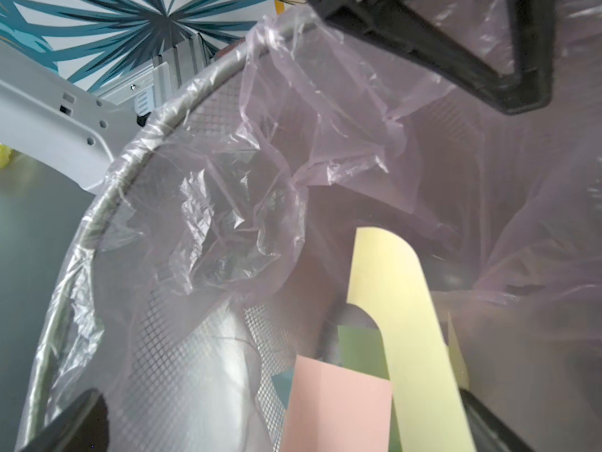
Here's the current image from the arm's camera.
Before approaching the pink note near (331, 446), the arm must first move 2.8 centimetres right and 10.0 centimetres down.
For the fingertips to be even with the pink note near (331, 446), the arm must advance 5.2 centimetres.
